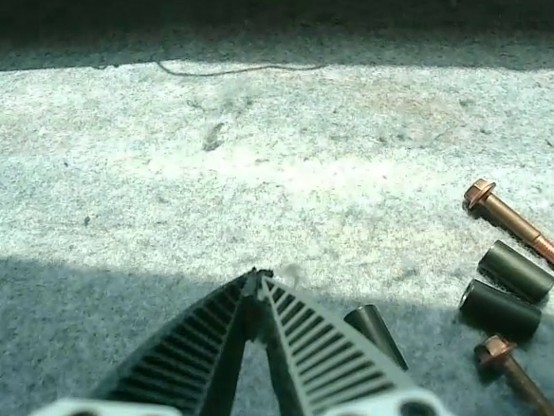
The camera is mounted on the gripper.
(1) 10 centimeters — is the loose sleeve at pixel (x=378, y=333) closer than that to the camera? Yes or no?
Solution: no
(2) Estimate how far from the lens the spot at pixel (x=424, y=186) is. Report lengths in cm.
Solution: 27.2 centimeters
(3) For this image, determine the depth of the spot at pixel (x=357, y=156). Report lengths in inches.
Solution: 11.4 inches
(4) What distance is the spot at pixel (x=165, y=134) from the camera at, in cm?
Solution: 30.6 centimeters
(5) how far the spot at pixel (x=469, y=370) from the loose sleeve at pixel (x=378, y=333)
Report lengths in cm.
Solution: 4.9 centimeters
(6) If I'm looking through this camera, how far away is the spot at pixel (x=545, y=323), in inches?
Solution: 8.6 inches
